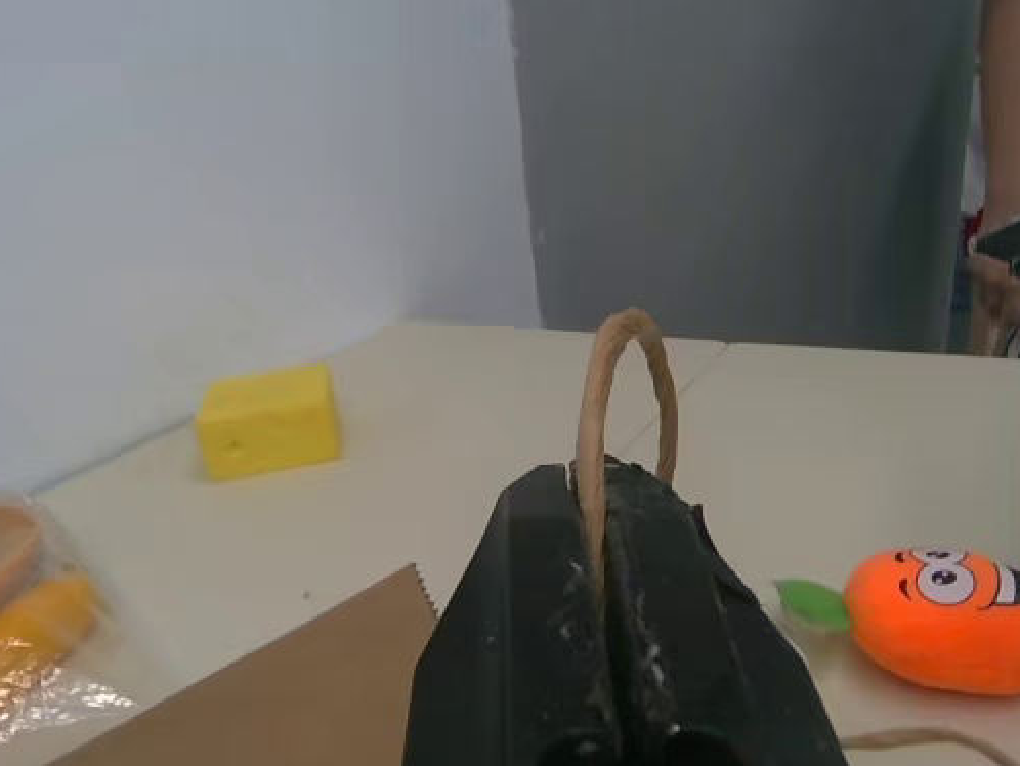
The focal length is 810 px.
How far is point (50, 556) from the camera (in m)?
0.45
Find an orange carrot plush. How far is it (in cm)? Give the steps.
Position in the image: (953, 619)
Endpoints: (919, 683), (963, 551)
Size in the image = sqrt((963 - 919)**2 + (683 - 551)**2) = 139 px
Actual size ~ 5.5 cm
Distance from the camera = focal length * actual size / size in the image = 810 * 5.5 / 139 = 32.1 cm
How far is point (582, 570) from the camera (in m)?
0.07
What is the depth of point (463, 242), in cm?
99.3
